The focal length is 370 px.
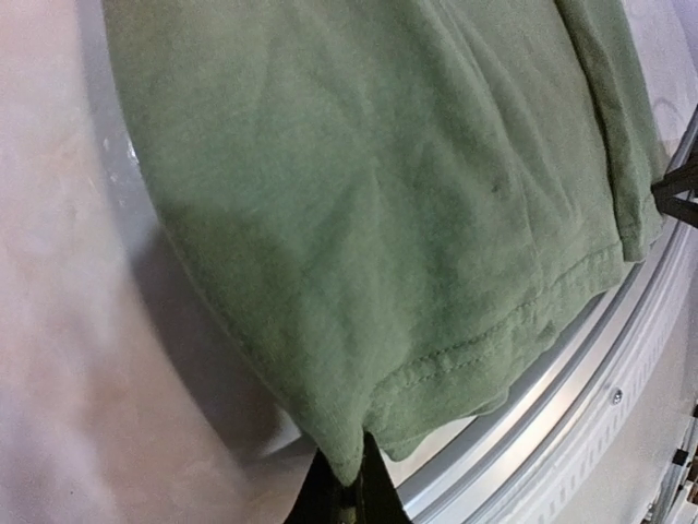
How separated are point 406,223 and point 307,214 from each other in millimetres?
28

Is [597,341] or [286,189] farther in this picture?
[597,341]

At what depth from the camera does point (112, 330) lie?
0.07 m

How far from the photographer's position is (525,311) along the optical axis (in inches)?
4.34

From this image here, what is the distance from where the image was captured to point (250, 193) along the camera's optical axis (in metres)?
0.08

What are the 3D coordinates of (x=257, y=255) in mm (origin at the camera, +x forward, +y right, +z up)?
(77, -19, 0)

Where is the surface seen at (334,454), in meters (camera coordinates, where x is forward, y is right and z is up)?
(0.076, -0.003, -0.045)

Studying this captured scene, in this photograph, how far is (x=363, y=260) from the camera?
0.288ft

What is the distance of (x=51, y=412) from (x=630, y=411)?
331mm

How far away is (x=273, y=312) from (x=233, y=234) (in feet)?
0.06

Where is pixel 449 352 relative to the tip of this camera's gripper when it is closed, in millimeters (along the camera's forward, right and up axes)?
(7, 29, 26)

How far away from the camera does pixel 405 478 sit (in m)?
0.11

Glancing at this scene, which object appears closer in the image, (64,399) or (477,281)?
(64,399)

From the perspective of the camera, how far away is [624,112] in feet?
0.47

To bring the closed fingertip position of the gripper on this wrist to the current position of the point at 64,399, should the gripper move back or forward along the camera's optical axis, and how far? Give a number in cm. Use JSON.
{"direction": "back", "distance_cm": 2.7}

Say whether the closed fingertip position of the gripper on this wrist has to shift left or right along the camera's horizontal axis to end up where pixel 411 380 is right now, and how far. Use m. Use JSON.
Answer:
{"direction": "right", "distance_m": 0.018}

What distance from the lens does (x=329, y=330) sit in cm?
8.1

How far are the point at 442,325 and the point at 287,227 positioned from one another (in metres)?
0.05

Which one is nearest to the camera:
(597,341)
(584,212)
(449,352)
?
(449,352)

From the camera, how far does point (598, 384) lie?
0.564 ft

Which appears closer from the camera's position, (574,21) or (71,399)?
(71,399)

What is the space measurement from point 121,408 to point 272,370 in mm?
40

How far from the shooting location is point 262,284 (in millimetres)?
77

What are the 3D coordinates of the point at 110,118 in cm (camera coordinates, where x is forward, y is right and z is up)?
(6.7, -5.3, 3.1)

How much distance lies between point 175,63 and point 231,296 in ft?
0.17

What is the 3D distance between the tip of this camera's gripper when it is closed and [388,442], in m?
0.01

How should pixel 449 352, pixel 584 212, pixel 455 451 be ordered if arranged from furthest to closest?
pixel 584 212 > pixel 455 451 > pixel 449 352
